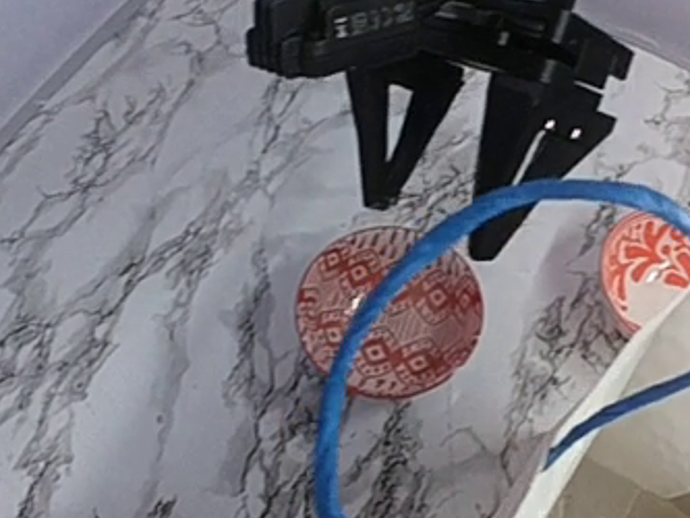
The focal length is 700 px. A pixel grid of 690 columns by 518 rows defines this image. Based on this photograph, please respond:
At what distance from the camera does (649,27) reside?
0.681m

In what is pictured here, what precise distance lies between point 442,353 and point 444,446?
62 millimetres

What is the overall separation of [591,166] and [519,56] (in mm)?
349

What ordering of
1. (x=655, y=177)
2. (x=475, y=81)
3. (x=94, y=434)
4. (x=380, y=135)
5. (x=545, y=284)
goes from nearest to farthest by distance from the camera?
(x=380, y=135), (x=94, y=434), (x=545, y=284), (x=655, y=177), (x=475, y=81)

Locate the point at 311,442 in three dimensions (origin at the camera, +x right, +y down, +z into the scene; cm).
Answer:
(-2.4, 11.9, 44.9)

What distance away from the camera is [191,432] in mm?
456

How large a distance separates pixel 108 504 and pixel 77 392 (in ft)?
0.276

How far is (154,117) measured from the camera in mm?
595

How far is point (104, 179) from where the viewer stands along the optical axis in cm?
56.5

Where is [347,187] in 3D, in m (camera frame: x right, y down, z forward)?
(0.001, -0.056, 0.546)

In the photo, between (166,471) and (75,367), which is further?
(75,367)

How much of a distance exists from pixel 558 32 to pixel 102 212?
42.3 centimetres

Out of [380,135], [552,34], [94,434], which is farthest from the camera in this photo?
[94,434]

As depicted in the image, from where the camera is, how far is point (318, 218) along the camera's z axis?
21.03 inches

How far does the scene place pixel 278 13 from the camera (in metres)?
0.197

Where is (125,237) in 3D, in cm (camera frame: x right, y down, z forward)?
(-17.3, -1.8, 53.5)

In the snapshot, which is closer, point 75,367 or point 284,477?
point 284,477

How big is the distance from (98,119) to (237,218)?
0.180 metres

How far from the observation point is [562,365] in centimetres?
46.5

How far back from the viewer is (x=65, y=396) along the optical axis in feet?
1.551

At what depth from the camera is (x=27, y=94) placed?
62.3cm

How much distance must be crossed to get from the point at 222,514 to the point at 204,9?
0.475 metres
